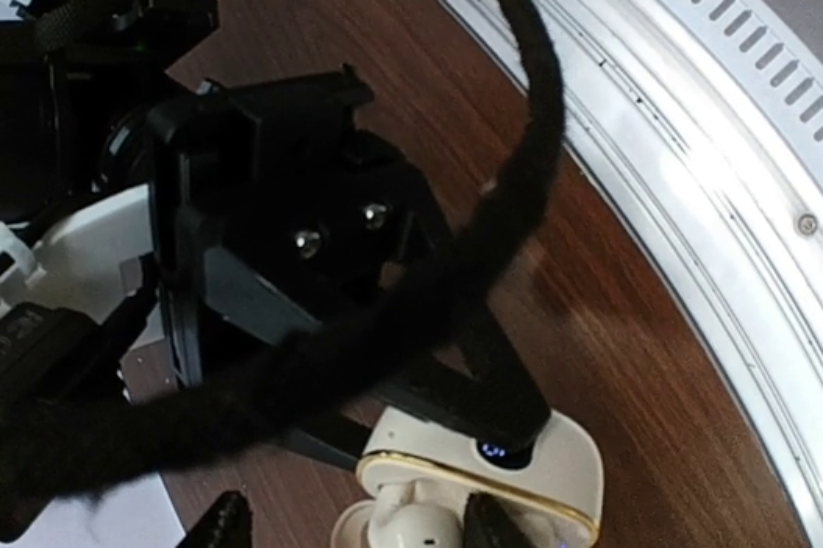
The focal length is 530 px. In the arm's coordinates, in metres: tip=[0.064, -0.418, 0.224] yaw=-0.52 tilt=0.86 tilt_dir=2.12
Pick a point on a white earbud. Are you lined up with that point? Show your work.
White earbud: at (419, 536)
Where the gripper would land if it went straight down: (381, 506)
Gap right in the picture ≈ 0.009 m
Gap up in the picture ≈ -0.004 m
Picture right, in the arm's axes = (cos(yaw), sin(yaw)) = (cos(-0.52), sin(-0.52)) = (0.868, -0.497)
Picture up, in the arm's axes = (-sin(yaw), cos(yaw)) = (0.497, 0.868)
Move = gap right × picture right + gap up × picture up = 0.009 × (0.868, -0.497) + (-0.004) × (0.497, 0.868) = (0.006, -0.008) m
New position = tip + move = (0.064, -0.418) + (0.006, -0.008) = (0.070, -0.426) m
Length of the move = √(0.006² + (-0.008)²) = 0.010 m
Lined up (within 0.02 m)? 0.010 < 0.02, so yes
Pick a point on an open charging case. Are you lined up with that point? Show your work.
Open charging case: at (541, 473)
Where the gripper would land if it went straight down: (381, 506)
Gap right in the picture ≈ 0.025 m
Gap up in the picture ≈ 0.007 m
Picture right, in the arm's axes = (cos(yaw), sin(yaw)) = (cos(-0.52), sin(-0.52)) = (0.868, -0.497)
Picture up, in the arm's axes = (-sin(yaw), cos(yaw)) = (0.497, 0.868)
Move = gap right × picture right + gap up × picture up = 0.025 × (0.868, -0.497) + 0.007 × (0.497, 0.868) = (0.025, -0.006) m
New position = tip + move = (0.064, -0.418) + (0.025, -0.006) = (0.089, -0.424) m
Length of the move = √(0.025² + (-0.006)²) = 0.026 m
Lined up (within 0.02 m)? 0.026 ≥ 0.02, so no
